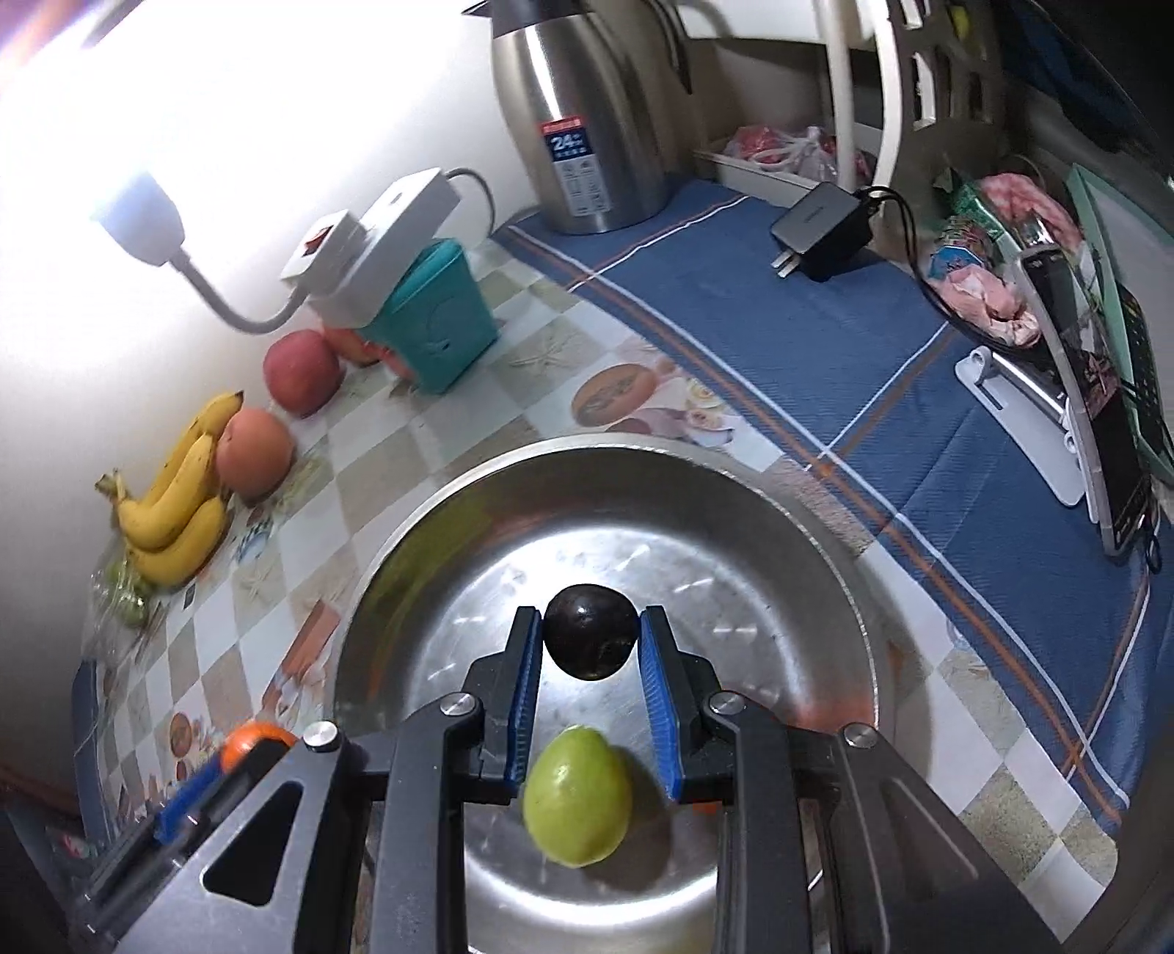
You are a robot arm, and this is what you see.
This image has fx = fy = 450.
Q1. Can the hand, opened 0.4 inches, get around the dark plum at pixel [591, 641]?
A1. No.

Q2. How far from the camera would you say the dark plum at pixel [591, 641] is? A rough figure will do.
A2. About 11 centimeters.

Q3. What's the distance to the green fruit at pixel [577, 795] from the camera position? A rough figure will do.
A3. Roughly 13 centimeters from the viewpoint.

